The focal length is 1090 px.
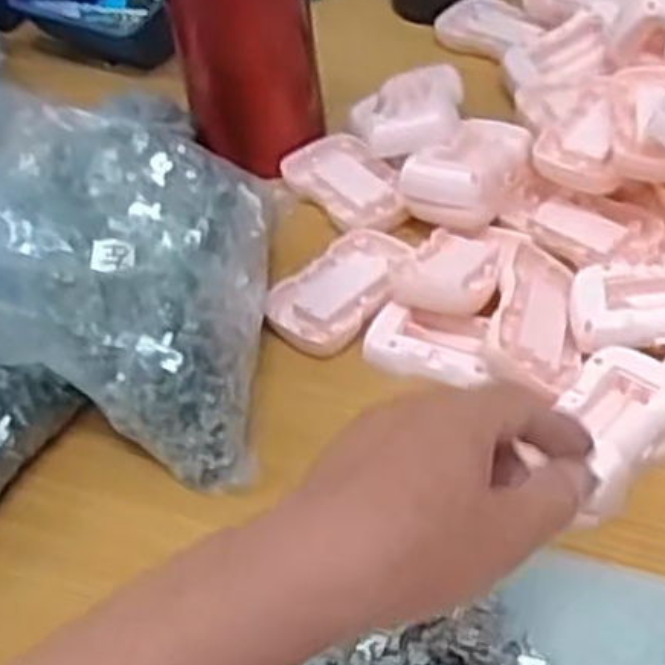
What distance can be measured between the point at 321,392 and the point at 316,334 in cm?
3.2

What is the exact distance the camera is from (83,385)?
0.544 metres

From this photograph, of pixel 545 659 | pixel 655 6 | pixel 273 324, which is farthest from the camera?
pixel 655 6

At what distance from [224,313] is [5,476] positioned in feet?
0.429

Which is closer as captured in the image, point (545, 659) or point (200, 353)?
point (545, 659)

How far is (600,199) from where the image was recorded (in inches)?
25.16

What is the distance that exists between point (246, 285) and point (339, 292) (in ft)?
0.217

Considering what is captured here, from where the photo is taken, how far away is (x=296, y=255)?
0.667 metres

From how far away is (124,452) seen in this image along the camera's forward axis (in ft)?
1.876

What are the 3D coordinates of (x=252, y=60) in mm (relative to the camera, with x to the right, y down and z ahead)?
(-47, -162, 676)

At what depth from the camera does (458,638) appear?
43.5 centimetres

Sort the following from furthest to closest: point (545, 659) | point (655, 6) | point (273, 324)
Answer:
point (655, 6) → point (273, 324) → point (545, 659)

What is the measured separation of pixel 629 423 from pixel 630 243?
15.2 cm

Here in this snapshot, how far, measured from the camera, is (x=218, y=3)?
0.659 m

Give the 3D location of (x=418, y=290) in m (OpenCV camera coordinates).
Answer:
(0.046, -0.022, 0.579)

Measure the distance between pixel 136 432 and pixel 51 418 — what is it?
62mm

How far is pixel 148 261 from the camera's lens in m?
0.546

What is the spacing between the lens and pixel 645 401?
1.650 ft

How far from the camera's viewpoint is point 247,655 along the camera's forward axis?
1.022 ft

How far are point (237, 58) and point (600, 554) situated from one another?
0.374 meters

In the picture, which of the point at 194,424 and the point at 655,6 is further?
the point at 655,6

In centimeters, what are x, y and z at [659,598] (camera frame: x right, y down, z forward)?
(13.7, 11.1, 44.3)

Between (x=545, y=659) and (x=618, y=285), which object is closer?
(x=545, y=659)
